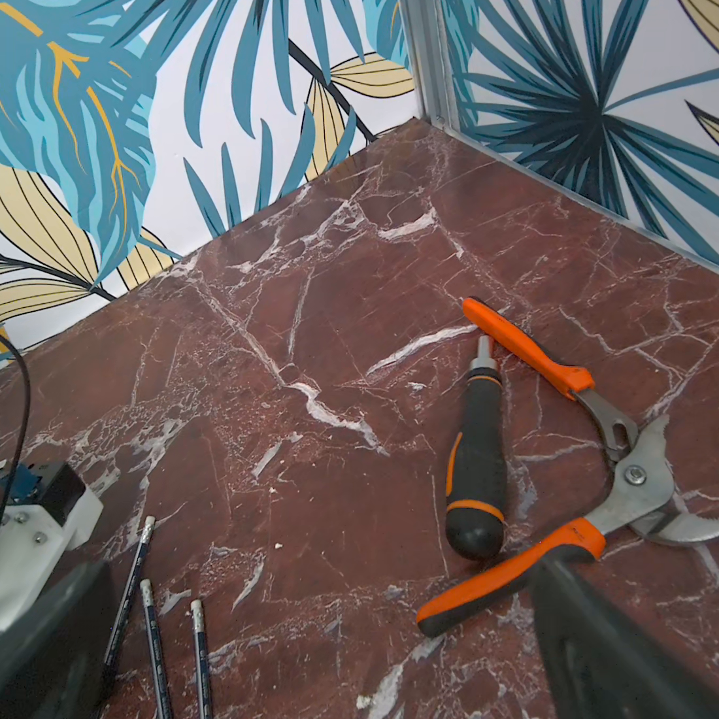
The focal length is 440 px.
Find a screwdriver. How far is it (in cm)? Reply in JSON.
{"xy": [475, 463], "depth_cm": 26.8}
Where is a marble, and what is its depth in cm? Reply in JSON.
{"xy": [248, 400], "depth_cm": 40.9}
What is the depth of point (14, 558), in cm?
24.2
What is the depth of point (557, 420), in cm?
29.9
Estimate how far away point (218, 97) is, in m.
0.549
